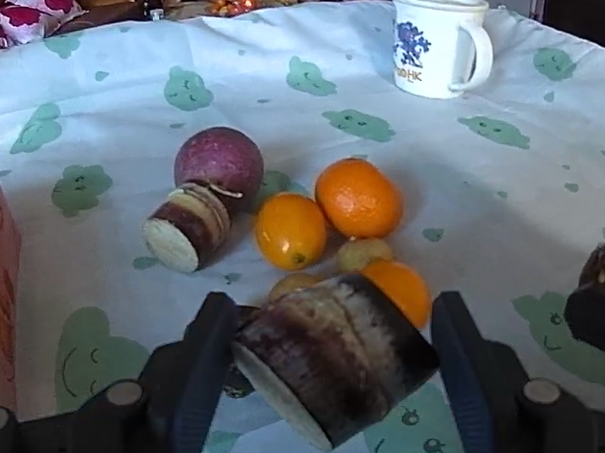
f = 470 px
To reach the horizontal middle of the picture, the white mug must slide left.
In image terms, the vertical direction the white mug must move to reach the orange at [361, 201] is down.
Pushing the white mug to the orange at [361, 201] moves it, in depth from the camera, closer
